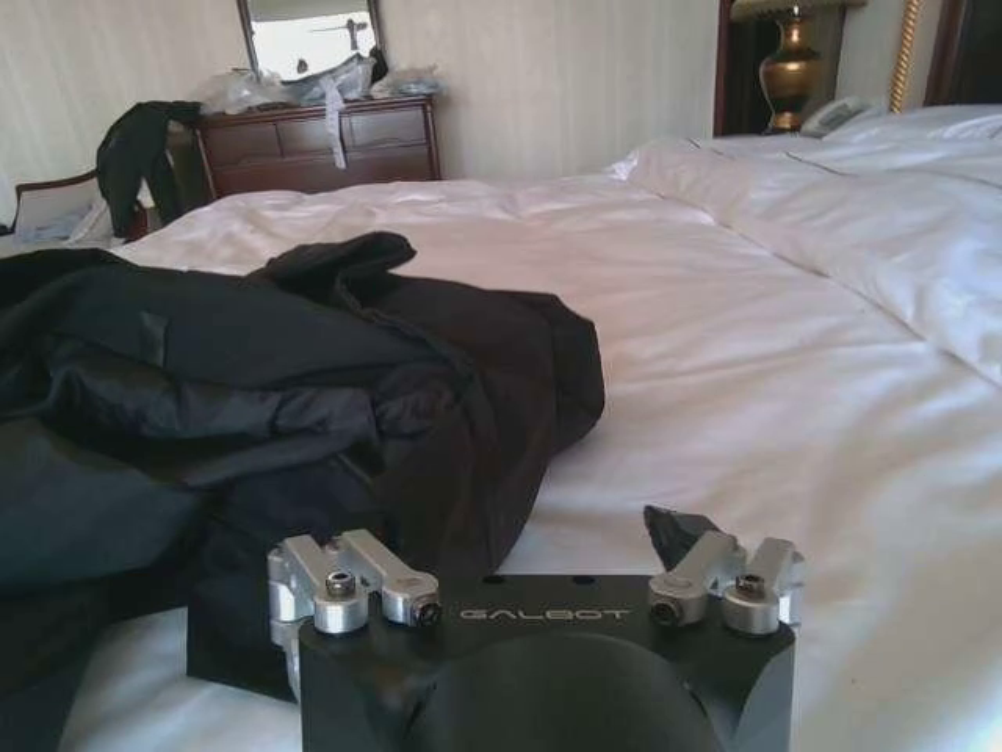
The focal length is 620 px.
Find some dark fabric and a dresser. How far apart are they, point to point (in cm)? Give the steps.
Dark fabric: pixel (133, 148), depth ~ 263.3 cm
Dresser: pixel (273, 149), depth ~ 296.9 cm
Difference in the image plane ~ 49.9 cm
Depth difference = 296.9 - 263.3 = 33.6 cm
Total distance = sqrt(difference in the image plane**2 + depth difference**2) = sqrt(49.9**2 + 33.6**2) = 60.2 cm
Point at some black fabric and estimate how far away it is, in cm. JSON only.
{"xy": [196, 419], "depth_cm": 23.0}
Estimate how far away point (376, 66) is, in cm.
310.8
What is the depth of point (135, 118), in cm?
262.1
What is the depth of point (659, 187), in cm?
122.4
